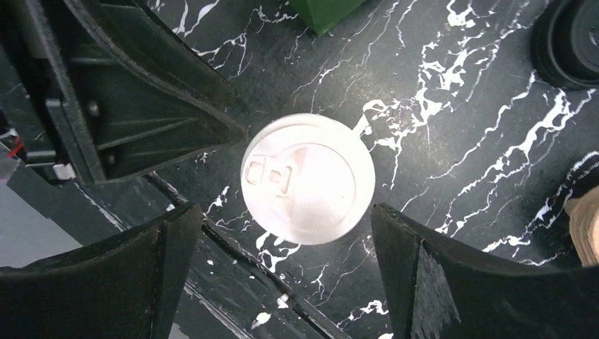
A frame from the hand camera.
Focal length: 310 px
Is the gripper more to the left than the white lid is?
Yes
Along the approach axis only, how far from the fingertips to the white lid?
5.4 centimetres
